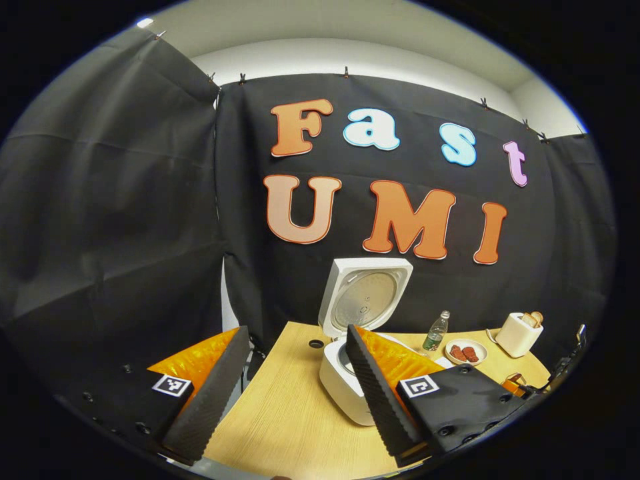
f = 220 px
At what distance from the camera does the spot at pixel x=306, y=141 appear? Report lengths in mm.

about 820 millimetres

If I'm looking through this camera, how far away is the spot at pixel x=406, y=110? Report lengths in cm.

about 73.3 centimetres

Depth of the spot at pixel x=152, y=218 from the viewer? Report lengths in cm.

about 52.1 centimetres

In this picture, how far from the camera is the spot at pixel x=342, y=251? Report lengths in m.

about 0.859 metres

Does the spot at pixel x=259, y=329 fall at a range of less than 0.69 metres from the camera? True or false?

false

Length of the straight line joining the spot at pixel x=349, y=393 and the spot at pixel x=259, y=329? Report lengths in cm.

about 84.4 centimetres

